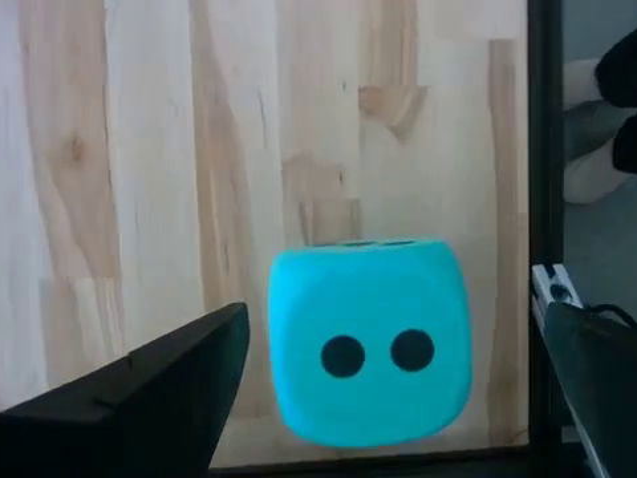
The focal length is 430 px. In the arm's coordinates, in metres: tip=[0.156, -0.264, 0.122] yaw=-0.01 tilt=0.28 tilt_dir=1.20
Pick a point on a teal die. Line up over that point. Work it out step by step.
Teal die: at (368, 337)
Where the gripper would land: (374, 281)
Gap right in the picture ~ -0.003 m
Gap up in the picture ~ -0.020 m
Picture right, in the arm's axes = (cos(yaw), sin(yaw)) = (cos(-0.01), sin(-0.01)) = (1.000, -0.010)
Picture up, in the arm's axes = (-sin(yaw), cos(yaw)) = (0.010, 1.000)
Move = gap right * picture right + gap up * picture up = -0.003 * (1.000, -0.010) + (-0.020) * (0.010, 1.000) = (-0.003, -0.020) m
Target = tip + move = (0.156, -0.264) + (-0.003, -0.020) = (0.153, -0.284) m
Distance to move = sqrt((-0.003)**2 + (-0.020)**2) = 0.02022 m
Already lined up (within 0.02 m)? 0.02022 >= 0.02, so no
